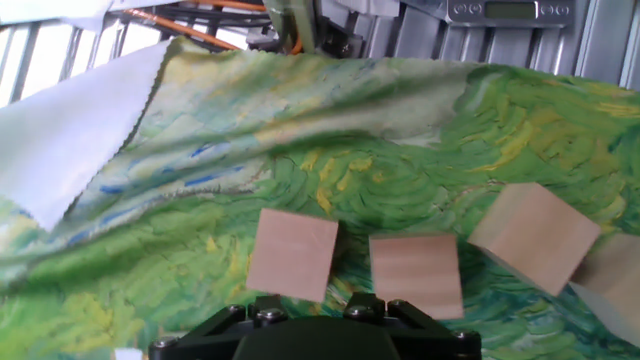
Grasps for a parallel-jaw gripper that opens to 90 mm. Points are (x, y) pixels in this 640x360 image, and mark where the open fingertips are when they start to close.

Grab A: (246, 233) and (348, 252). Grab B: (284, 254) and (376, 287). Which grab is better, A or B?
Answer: A

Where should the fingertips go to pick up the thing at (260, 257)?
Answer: [[247, 240], [345, 260]]

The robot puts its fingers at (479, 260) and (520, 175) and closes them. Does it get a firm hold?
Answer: Yes

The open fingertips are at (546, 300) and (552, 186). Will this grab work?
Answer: Yes

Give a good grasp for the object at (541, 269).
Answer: [[483, 270], [569, 200]]

